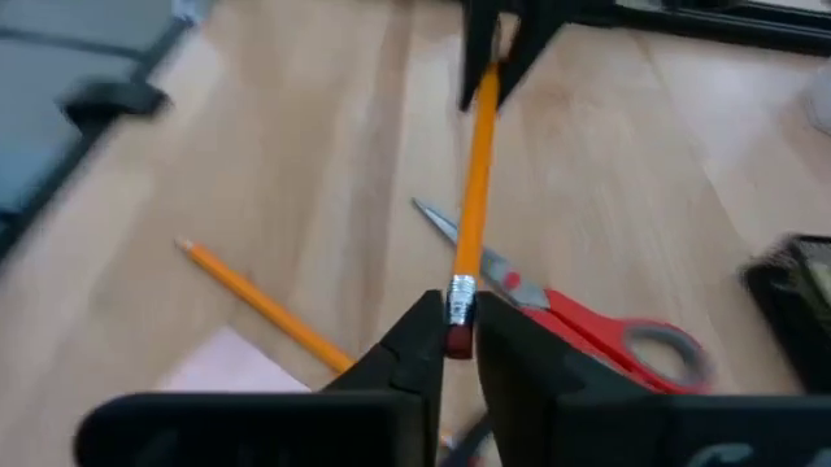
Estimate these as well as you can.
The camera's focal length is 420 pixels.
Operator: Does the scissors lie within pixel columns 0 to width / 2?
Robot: no
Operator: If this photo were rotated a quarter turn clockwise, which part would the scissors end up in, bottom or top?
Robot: bottom
